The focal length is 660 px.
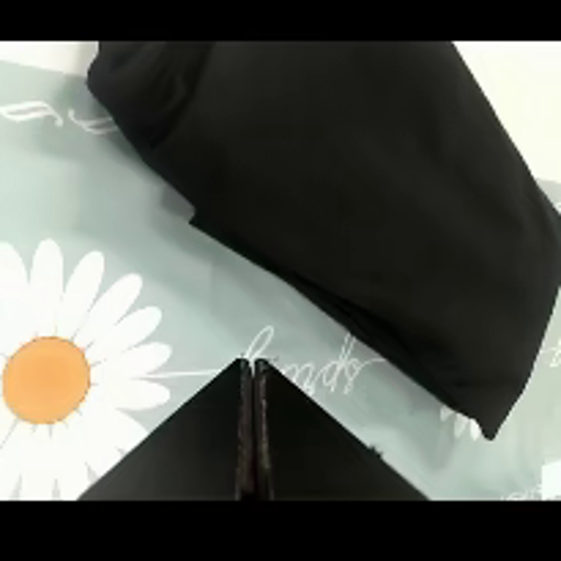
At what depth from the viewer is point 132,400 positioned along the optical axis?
300 millimetres

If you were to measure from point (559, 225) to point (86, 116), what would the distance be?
14.20 inches

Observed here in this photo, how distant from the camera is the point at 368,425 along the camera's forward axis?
15.83 inches

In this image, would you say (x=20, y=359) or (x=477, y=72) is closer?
(x=20, y=359)

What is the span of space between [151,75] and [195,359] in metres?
0.134

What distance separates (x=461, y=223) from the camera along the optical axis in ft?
1.345

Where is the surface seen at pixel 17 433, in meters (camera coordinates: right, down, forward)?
(-0.108, 0.063, 0.268)

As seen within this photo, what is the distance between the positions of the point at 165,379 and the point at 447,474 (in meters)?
0.237

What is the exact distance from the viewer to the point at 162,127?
292 mm

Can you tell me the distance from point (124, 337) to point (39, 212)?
0.067 meters

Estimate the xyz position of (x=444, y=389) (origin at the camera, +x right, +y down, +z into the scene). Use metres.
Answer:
(0.108, 0.072, 0.435)

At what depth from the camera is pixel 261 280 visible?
346mm

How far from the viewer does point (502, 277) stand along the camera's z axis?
43.5 cm

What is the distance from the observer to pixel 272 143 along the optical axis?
32.7 cm

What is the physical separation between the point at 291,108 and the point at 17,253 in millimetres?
152

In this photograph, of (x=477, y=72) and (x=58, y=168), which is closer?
(x=58, y=168)

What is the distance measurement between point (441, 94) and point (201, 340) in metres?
0.205

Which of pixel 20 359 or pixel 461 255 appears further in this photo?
pixel 461 255

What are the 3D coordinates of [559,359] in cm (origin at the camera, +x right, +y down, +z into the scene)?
(22.5, 6.4, 53.6)

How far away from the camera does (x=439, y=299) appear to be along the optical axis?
15.93 inches

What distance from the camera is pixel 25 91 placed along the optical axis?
0.871 feet
